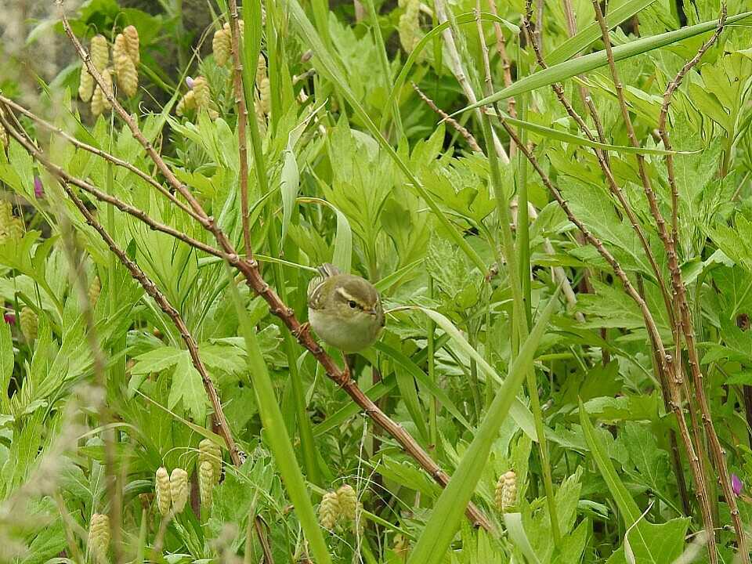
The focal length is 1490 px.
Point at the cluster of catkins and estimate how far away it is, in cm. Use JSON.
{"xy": [117, 68], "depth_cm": 114.1}
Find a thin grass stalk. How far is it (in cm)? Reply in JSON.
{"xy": [518, 290], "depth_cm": 83.2}
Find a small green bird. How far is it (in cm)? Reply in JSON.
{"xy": [344, 309], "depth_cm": 100.5}
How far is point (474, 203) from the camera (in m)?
1.024
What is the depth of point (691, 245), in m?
1.004
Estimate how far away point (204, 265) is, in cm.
101.9
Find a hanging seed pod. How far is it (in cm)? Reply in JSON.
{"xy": [124, 66], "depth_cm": 113.7}
